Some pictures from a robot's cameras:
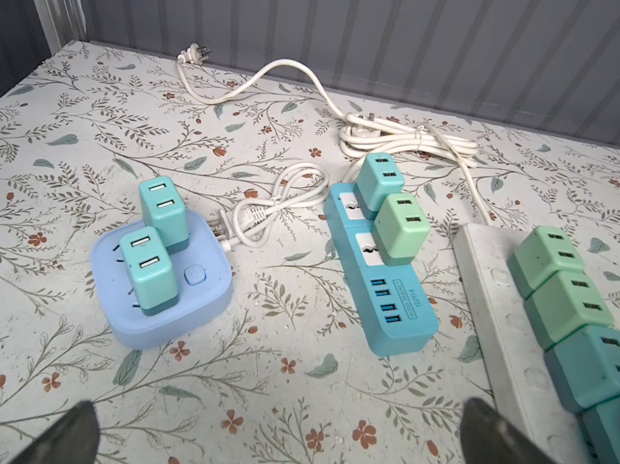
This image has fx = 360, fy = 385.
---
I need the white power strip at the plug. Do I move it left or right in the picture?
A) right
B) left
B
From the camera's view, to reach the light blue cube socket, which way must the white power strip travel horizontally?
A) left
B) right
A
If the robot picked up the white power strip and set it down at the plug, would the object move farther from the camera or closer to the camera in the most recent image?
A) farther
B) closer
B
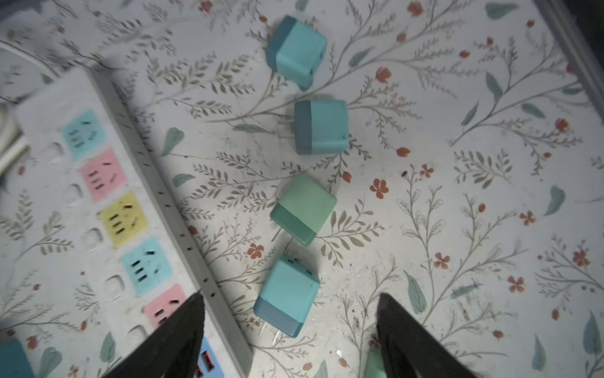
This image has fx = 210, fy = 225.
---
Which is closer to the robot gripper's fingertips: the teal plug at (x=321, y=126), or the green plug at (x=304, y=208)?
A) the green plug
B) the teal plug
A
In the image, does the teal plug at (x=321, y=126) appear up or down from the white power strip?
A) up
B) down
A
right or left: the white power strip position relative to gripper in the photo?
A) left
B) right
A
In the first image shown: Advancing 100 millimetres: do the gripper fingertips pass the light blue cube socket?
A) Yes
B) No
B
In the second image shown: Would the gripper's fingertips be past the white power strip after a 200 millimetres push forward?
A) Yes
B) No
A
